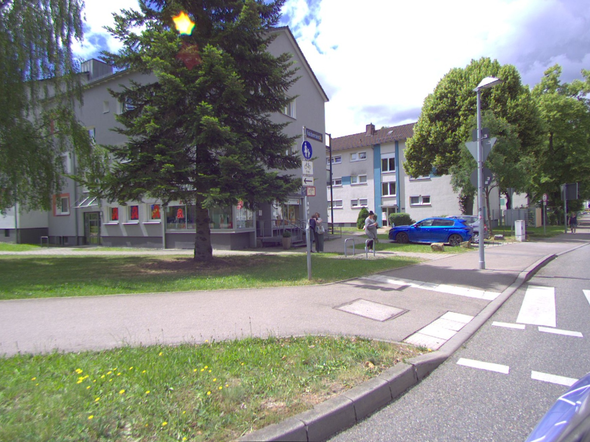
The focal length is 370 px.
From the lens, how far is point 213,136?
9.45m

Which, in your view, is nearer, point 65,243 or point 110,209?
point 110,209

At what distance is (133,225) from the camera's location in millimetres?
20507

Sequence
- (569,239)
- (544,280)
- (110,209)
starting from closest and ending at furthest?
(544,280) < (110,209) < (569,239)

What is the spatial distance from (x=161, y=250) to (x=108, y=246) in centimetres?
508

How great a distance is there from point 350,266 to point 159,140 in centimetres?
640

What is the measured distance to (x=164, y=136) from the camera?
11.1 metres

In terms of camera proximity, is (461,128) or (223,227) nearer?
(223,227)

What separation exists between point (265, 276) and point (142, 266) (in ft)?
17.1

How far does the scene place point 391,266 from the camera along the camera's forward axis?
10504 millimetres

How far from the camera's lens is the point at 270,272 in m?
9.37

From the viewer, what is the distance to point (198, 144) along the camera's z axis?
36.5ft

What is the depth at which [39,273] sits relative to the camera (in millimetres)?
10365

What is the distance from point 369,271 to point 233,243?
923 cm

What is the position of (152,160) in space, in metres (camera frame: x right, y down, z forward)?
(-3.98, -1.65, 10.04)

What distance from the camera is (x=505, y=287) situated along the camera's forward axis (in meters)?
8.28

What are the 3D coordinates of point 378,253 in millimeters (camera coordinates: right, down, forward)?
(3283, 1245, 14729)

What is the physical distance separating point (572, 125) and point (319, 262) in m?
46.1

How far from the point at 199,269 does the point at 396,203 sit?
3215cm

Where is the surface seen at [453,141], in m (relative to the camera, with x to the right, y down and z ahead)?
(12.22, -5.95, 29.01)

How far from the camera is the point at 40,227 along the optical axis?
24601 millimetres

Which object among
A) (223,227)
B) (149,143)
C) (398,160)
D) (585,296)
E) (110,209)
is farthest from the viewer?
(398,160)

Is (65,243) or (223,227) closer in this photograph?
(223,227)
